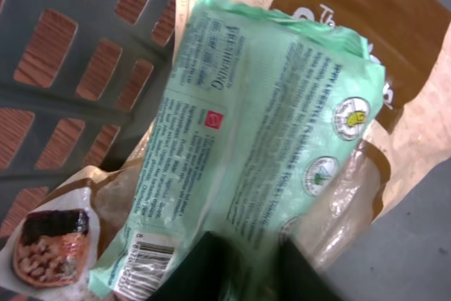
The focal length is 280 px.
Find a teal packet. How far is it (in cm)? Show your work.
Location: (271, 105)
Endpoints: (152, 134), (314, 198)
Apparent size = √((314 − 152)² + (198 − 134)²) = 174 px
True size ≈ 5.6 cm
Distance from the camera = focal length × true size ÷ apparent size = 280 × 5.6 ÷ 174 = 9.0 cm
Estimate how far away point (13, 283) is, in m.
0.118
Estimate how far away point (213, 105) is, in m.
0.091
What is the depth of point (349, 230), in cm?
11.6
